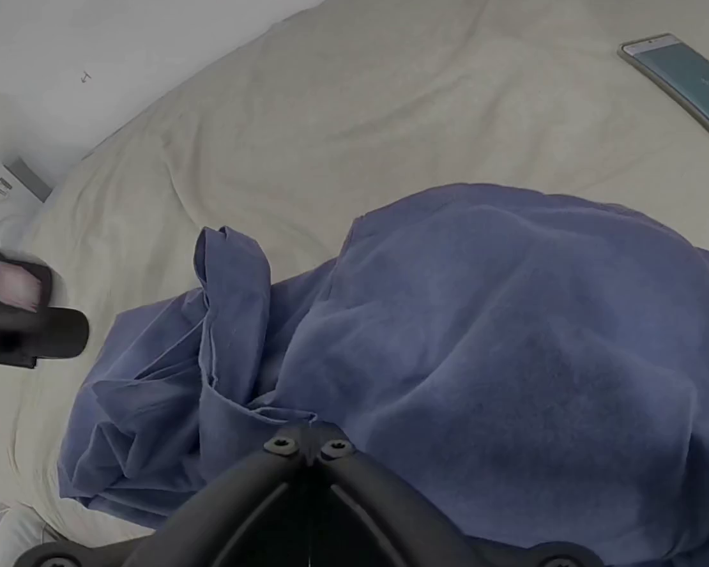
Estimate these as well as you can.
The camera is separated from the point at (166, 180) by 445 millimetres.
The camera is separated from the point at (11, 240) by 1025 millimetres.
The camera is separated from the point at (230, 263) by 167 millimetres.
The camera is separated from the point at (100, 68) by 926 millimetres.
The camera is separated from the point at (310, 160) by 318 millimetres.
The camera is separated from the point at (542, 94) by 231 millimetres.
